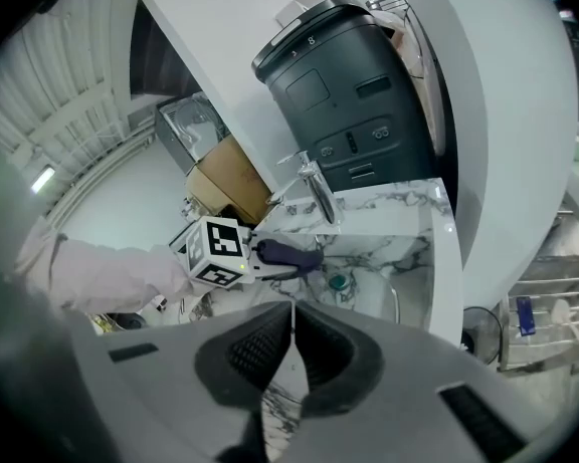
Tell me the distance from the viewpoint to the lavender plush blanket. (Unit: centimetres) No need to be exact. can't see any lavender plush blanket
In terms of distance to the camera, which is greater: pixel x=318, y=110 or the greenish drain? pixel x=318, y=110
